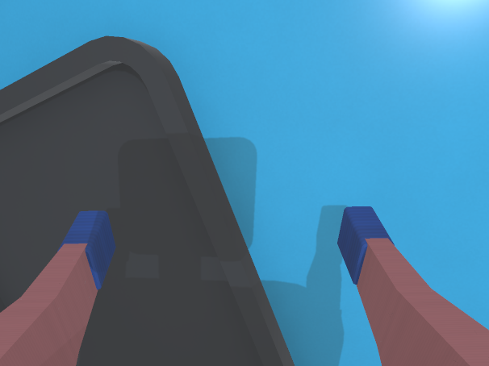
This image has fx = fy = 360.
Does the end effector need a leftward or rightward shift to align with the tray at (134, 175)? Tell me briefly. -> Left, judging by the image.
Does the end effector need a leftward or rightward shift to align with point (44, 170)? Tell me briefly. -> Left.
How far forward along the approach axis does point (44, 170) sit relative to the gripper's fingertips, in centimetres? No need to be exact. Tell me briefly. -> That'd be 4 cm.
